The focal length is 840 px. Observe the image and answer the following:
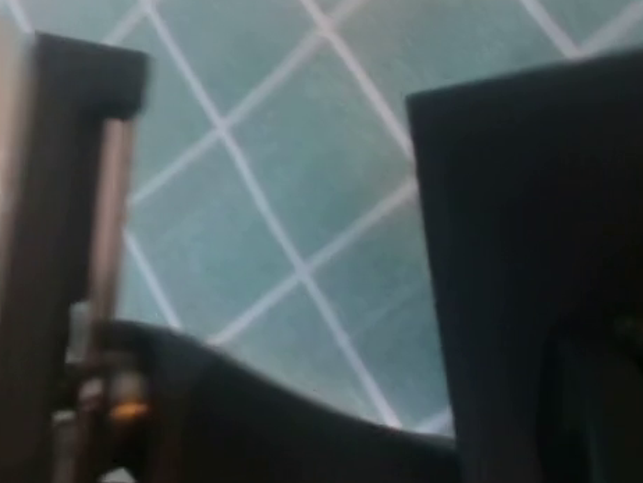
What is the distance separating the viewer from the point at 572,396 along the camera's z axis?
0.345 ft

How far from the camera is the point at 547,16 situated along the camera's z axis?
0.637 feet

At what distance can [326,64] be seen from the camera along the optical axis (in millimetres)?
224

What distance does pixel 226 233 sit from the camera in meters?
0.232

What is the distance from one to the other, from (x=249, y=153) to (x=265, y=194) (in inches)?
0.52

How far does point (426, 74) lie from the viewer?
209mm

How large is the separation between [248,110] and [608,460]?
169mm

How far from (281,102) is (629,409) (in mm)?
155

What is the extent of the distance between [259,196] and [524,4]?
0.082m

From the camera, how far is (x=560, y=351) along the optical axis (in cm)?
11.3

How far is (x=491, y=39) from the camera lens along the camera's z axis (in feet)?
0.659

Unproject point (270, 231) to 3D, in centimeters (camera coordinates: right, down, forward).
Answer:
(-1.4, -0.3, 22.5)

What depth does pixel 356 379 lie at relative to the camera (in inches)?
8.19

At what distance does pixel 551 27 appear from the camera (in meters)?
0.193

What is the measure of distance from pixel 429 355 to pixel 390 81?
2.72 inches

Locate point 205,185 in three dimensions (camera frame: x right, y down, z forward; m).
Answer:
(-0.033, -0.016, 0.238)

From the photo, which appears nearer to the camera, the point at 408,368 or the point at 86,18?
the point at 408,368

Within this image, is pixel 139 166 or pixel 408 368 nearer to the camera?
pixel 408 368

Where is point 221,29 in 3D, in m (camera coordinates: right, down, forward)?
(-0.029, -0.061, 0.242)
